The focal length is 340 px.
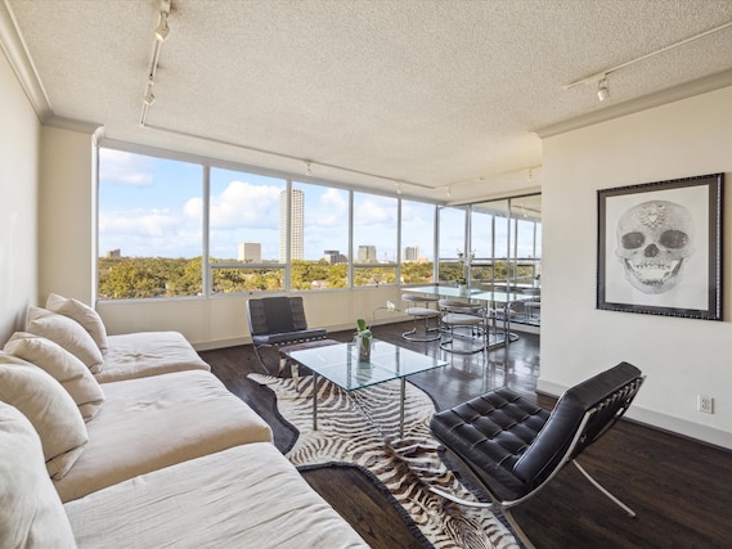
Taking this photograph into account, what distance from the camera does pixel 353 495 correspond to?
1.91m

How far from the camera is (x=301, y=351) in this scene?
3.16 meters

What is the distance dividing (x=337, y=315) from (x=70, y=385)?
4619 mm

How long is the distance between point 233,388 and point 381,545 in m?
2.25

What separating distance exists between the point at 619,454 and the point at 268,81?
3.68 meters

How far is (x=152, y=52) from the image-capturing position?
89.0 inches

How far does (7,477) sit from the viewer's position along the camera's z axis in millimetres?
756

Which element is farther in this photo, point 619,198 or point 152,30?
point 619,198

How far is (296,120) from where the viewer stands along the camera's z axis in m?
3.36

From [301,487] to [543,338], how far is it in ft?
9.82

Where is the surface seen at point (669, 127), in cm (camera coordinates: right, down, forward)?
(234, -113, 276)

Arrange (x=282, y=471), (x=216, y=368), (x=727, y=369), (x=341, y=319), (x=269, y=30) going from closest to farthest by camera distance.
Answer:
(x=282, y=471)
(x=269, y=30)
(x=727, y=369)
(x=216, y=368)
(x=341, y=319)

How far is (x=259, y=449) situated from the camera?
1.50 meters

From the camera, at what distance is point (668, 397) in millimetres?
2763

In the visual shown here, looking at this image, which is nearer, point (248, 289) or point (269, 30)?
point (269, 30)

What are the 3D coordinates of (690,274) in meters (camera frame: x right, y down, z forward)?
(2.40, 0.00, 2.66)

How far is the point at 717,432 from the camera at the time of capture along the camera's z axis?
2549 millimetres

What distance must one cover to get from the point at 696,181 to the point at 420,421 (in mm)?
2718

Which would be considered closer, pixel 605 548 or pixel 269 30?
pixel 605 548

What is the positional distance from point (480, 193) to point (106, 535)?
23.1ft

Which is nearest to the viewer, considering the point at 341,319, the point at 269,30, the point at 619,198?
the point at 269,30

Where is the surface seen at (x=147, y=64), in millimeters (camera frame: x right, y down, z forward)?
(-1577, -1506, 2410)

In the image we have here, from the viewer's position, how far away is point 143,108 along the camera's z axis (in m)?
3.09
